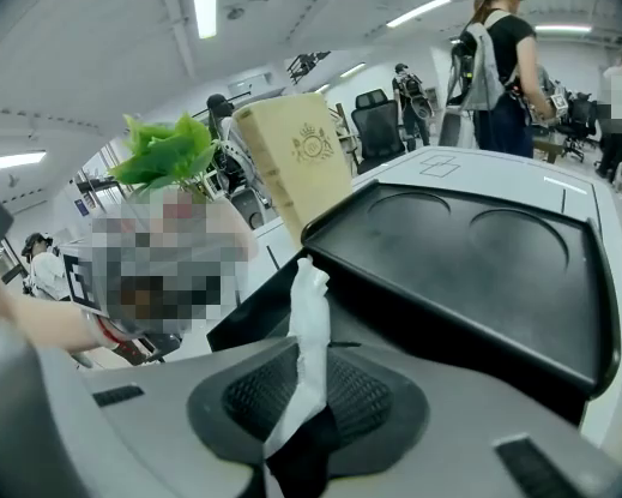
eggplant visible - No.
